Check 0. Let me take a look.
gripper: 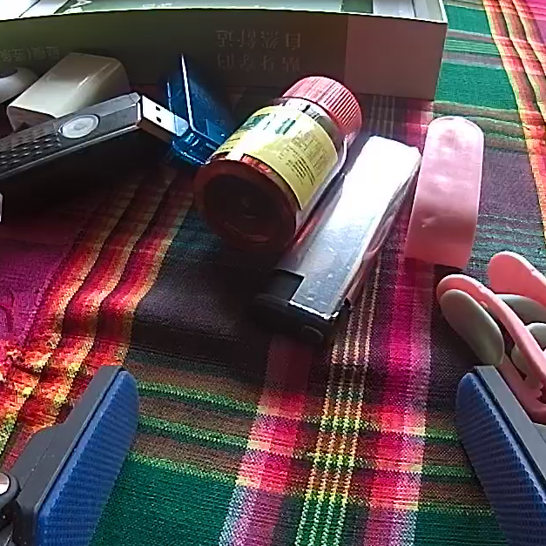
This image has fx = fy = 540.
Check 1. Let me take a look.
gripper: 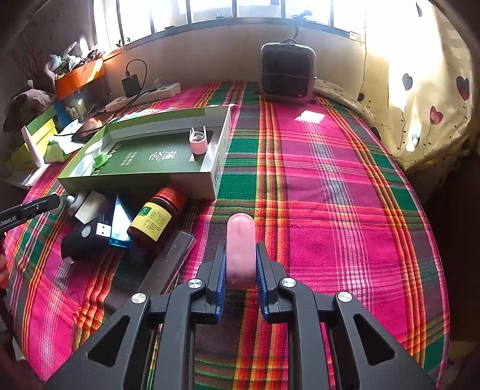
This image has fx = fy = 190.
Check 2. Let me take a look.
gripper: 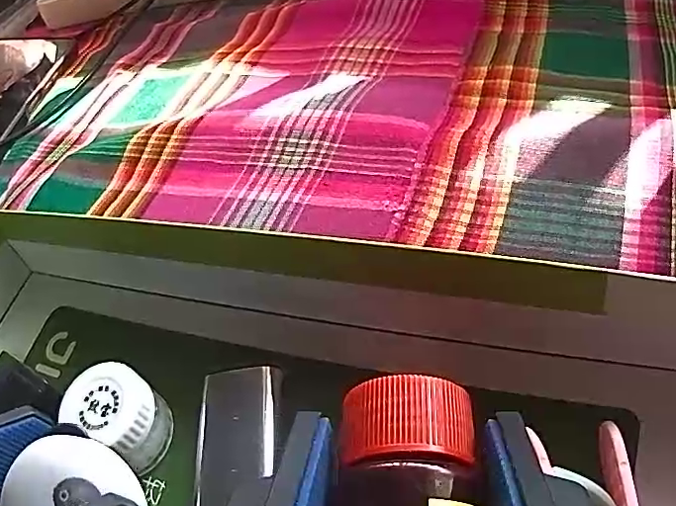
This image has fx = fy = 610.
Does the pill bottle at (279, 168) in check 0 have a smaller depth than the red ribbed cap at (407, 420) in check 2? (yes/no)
No.
